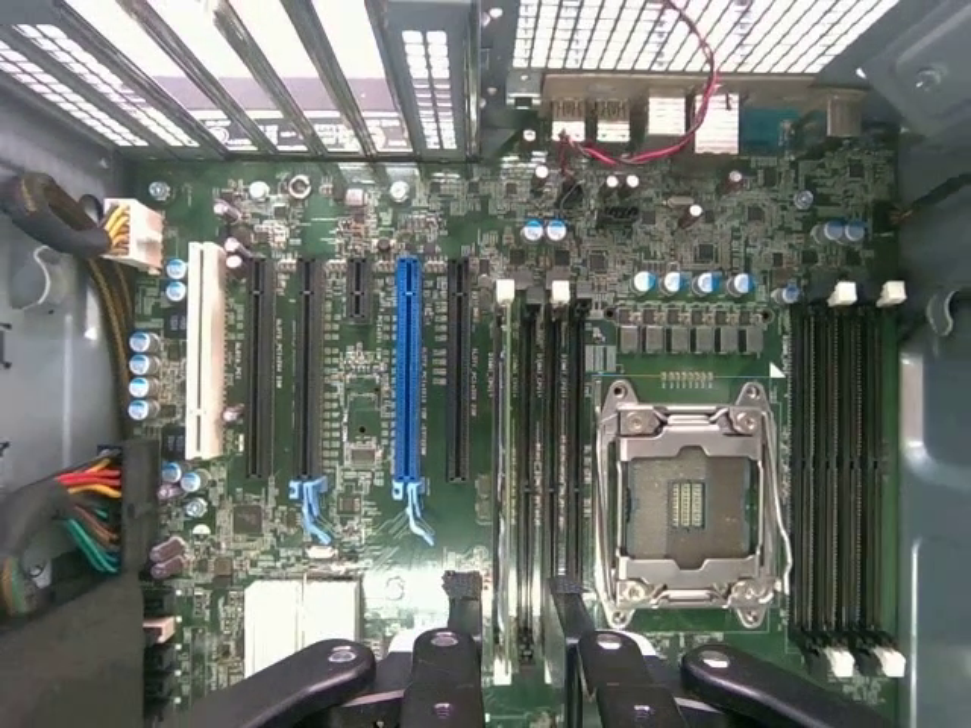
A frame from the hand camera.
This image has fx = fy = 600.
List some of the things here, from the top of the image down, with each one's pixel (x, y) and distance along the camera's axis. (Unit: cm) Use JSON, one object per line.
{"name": "blue capacitor", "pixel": [556, 229], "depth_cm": 24.2}
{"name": "blue capacitor", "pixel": [533, 231], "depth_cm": 24.3}
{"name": "blue capacitor", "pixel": [854, 232], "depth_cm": 24.5}
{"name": "blue capacitor", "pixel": [176, 269], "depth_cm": 24.0}
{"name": "black PCIe slot", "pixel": [261, 281], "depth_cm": 23.9}
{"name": "blue capacitor", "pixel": [175, 291], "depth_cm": 24.0}
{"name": "black RAM slot", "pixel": [358, 302], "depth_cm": 24.4}
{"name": "black PCIe slot", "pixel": [578, 311], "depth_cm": 24.1}
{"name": "white PCI slot", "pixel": [205, 314], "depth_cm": 23.4}
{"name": "black PCIe slot", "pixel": [553, 323], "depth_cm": 24.7}
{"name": "black PCIe slot", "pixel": [871, 337], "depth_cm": 24.8}
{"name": "blue capacitor", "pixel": [140, 342], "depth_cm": 23.9}
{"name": "green computer motherboard", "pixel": [419, 379], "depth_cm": 24.6}
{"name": "blue capacitor", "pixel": [140, 387], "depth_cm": 23.9}
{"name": "black PCIe slot", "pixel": [458, 395], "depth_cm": 24.7}
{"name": "black PCIe slot", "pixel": [525, 401], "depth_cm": 24.7}
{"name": "blue capacitor", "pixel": [140, 410], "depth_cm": 23.9}
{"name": "black PCIe slot", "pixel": [307, 457], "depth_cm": 23.8}
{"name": "blue capacitor", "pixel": [172, 472], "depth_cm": 23.9}
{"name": "blue PCIe slot", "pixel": [408, 484], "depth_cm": 23.7}

